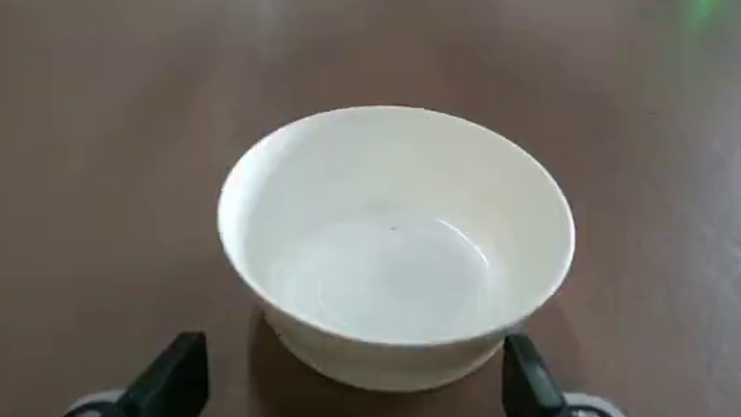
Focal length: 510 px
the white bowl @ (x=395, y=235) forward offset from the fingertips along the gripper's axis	0.066 m.
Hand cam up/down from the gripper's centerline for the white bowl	Up.
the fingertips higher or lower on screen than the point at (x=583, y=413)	Higher.
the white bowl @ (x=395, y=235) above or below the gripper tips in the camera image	Above.
